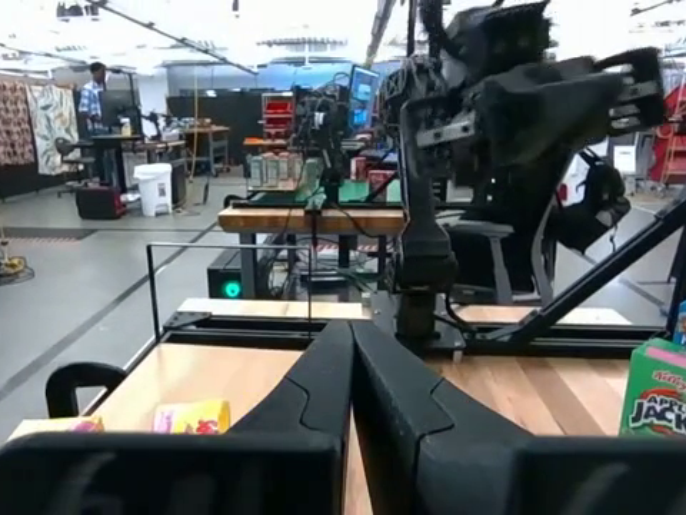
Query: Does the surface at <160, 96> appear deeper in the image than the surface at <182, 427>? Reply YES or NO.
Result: YES
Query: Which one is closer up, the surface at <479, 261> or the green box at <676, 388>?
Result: the green box at <676, 388>
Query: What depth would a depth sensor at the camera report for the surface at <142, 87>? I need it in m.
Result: 5.192 meters
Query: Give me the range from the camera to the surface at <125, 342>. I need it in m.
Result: 2.452 meters
